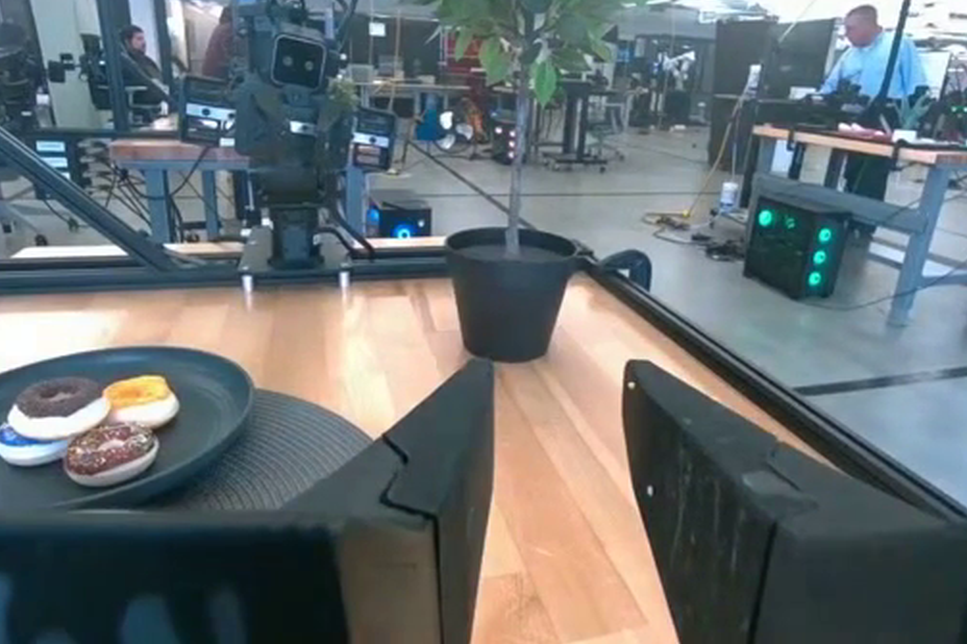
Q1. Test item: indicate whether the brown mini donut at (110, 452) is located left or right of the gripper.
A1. Left

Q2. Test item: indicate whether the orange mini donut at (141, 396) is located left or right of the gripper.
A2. Left

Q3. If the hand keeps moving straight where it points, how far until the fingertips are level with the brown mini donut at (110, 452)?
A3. 8 inches

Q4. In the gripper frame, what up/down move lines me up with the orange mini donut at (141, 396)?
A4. Down 6 inches

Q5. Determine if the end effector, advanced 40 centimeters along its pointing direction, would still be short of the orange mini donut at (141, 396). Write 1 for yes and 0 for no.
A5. 0

